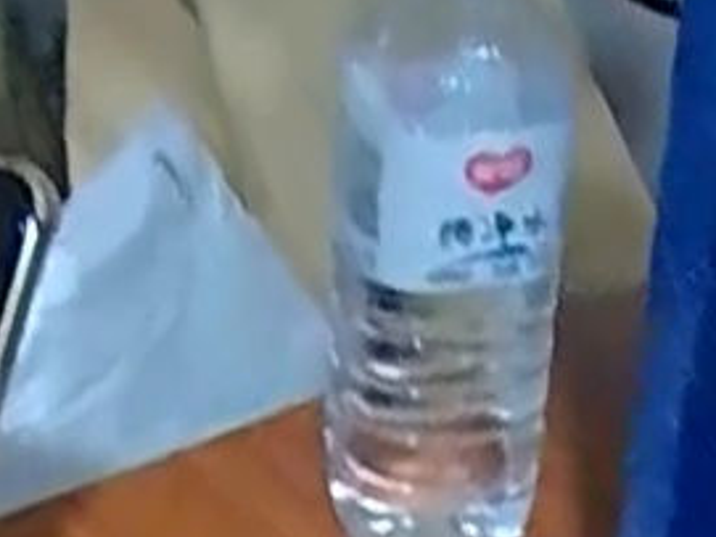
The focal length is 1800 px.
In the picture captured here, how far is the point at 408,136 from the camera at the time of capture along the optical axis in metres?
0.510

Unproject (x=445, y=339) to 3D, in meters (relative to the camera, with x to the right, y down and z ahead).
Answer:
(0.026, 0.021, 0.540)

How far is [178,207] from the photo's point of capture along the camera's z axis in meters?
0.895

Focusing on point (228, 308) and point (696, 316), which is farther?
point (228, 308)

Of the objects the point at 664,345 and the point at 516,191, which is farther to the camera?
the point at 516,191

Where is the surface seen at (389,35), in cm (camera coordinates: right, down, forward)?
(0.9, -6.6, 52.0)

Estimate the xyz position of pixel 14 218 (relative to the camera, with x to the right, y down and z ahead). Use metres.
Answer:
(-0.080, -0.012, 0.417)

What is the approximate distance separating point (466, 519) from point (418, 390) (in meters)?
0.063

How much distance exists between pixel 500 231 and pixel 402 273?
0.104 ft

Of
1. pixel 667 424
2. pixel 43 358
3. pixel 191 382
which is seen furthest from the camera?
pixel 191 382

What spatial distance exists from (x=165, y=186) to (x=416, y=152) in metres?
0.387

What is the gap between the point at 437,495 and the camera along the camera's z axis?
57.4cm

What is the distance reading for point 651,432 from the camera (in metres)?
0.476

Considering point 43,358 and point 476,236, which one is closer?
point 476,236

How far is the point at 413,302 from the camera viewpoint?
0.525 metres

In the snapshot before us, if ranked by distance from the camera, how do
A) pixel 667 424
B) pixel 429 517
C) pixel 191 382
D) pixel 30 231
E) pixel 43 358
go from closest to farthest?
pixel 30 231
pixel 667 424
pixel 429 517
pixel 43 358
pixel 191 382

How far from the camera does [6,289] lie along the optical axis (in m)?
0.421

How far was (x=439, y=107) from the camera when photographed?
52.1 centimetres

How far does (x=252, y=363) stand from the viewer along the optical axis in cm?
97.8

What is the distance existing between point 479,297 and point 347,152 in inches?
2.39

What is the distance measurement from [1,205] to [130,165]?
474 mm

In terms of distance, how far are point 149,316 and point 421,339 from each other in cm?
35.8

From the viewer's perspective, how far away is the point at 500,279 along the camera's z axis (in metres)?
0.538
